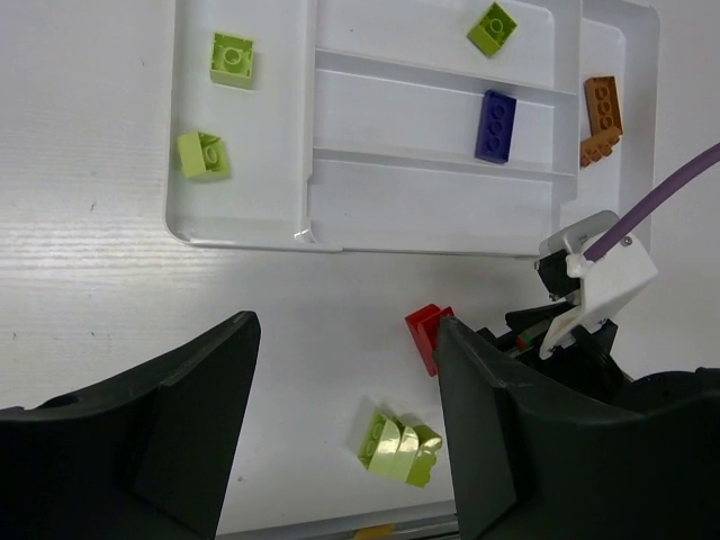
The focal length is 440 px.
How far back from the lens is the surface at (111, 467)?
approx. 6 cm
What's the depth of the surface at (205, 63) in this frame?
approx. 36 cm
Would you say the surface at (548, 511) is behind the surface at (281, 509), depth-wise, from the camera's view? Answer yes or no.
no
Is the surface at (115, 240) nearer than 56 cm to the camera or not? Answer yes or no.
yes
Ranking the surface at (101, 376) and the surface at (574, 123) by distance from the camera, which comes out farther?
the surface at (574, 123)
